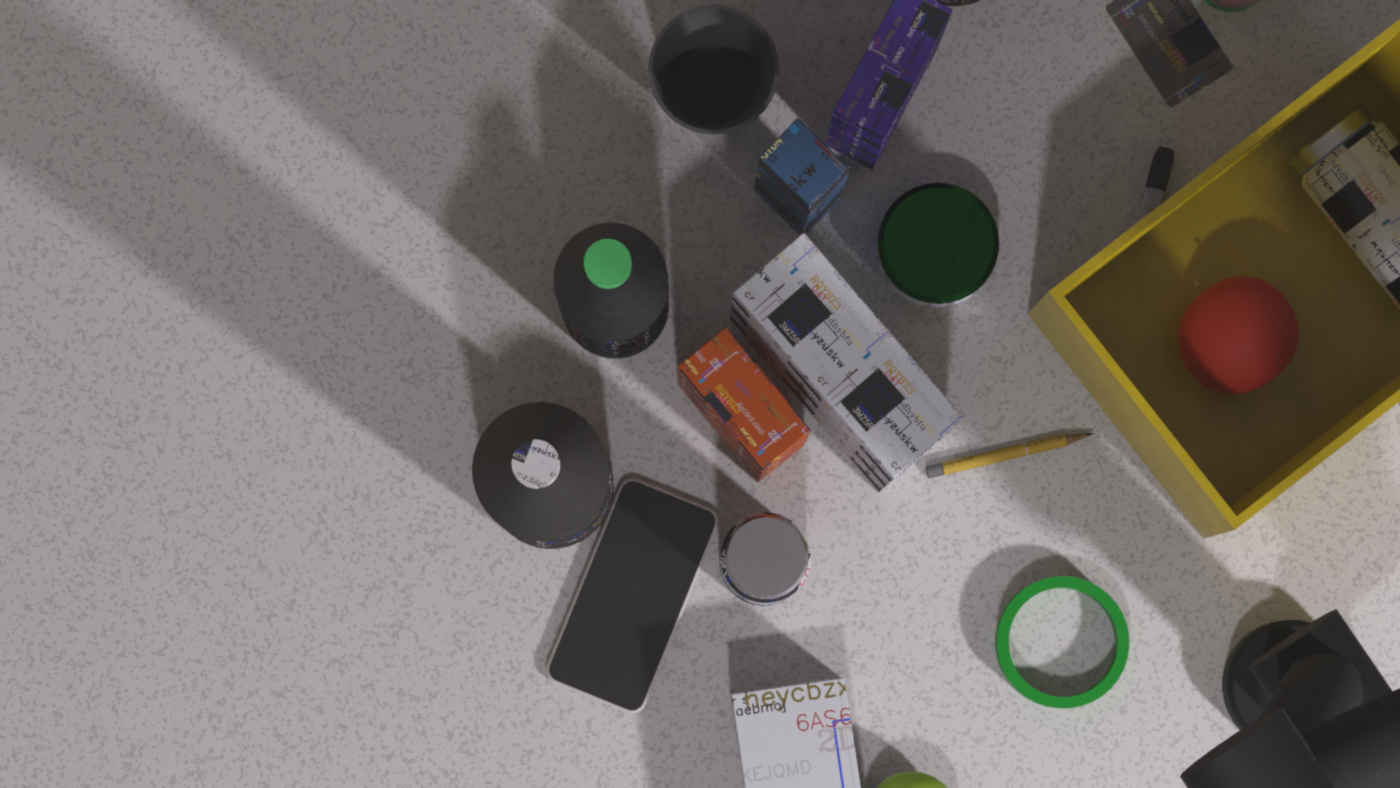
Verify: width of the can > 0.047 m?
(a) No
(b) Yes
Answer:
b
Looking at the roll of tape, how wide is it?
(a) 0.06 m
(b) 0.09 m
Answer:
b
